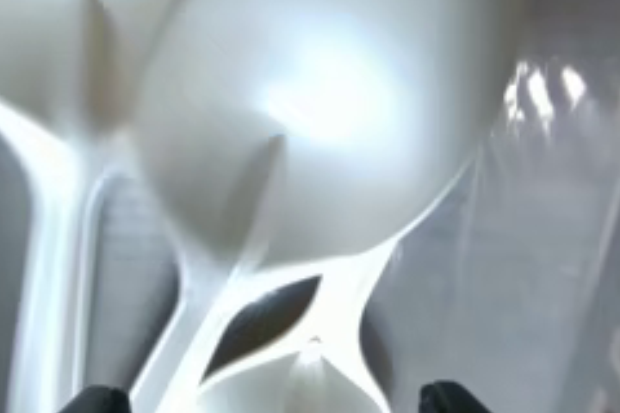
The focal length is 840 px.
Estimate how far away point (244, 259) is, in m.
0.106
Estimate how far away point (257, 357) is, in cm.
12.4
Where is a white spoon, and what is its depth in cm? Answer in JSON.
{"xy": [329, 68], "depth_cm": 9.3}
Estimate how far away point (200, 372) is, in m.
0.123
